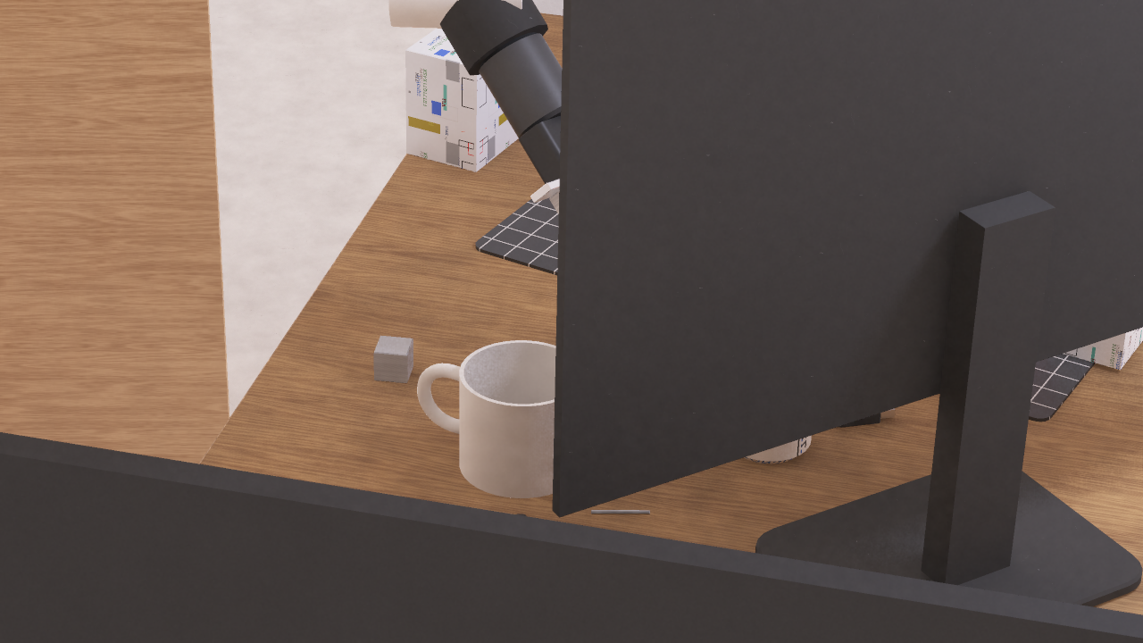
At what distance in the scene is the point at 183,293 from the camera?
10.396 feet

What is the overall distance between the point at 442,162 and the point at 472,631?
89.0cm

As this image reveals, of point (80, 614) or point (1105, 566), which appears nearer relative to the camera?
point (80, 614)

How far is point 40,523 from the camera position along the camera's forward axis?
1.51 meters

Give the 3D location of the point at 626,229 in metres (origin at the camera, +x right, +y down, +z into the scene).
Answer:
(0.031, -0.051, 1.524)

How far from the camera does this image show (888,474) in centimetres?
191.2

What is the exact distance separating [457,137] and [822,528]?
1.977 ft

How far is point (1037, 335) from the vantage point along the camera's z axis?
171.0cm

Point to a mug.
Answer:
(496, 428)

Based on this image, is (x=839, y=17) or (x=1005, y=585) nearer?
(x=839, y=17)

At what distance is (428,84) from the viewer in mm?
2278

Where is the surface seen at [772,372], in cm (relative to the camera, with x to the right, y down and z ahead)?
(12.2, 3.1, 163.8)

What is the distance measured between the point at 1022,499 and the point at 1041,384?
168 millimetres

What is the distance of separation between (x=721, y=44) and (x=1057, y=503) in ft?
1.73

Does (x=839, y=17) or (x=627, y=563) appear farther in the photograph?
(x=839, y=17)

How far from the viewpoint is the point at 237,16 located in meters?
4.54

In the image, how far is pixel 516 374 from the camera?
1.92 m

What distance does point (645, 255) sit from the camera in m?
1.54
